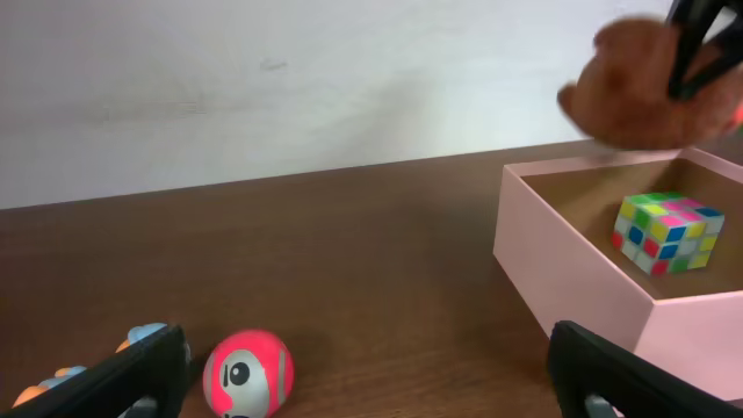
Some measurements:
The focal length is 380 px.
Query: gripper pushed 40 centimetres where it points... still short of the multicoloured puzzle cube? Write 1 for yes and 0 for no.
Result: 0
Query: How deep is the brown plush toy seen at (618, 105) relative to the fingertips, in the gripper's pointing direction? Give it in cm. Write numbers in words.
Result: Twenty-two centimetres
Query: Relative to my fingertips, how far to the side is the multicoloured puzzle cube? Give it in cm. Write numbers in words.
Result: Right twenty-five centimetres
